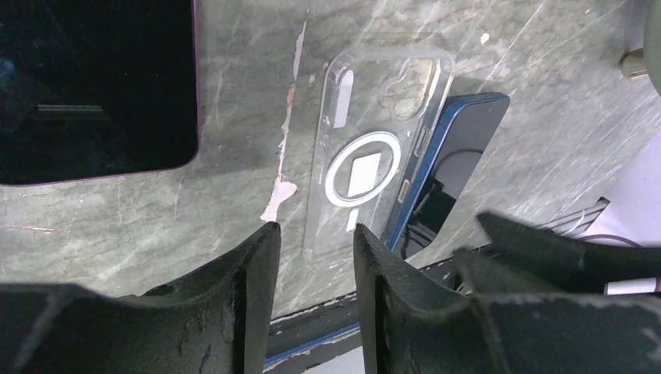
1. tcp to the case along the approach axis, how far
Only counting the approach direction, the case is forward of the fingertip plane by 7.6 cm.
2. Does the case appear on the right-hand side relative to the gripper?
yes
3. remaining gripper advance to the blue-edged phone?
The fingertips would draw even with the blue-edged phone after a forward move of 10.6 cm.
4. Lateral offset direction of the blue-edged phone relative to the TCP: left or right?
In this image, the blue-edged phone sits on the gripper's right.
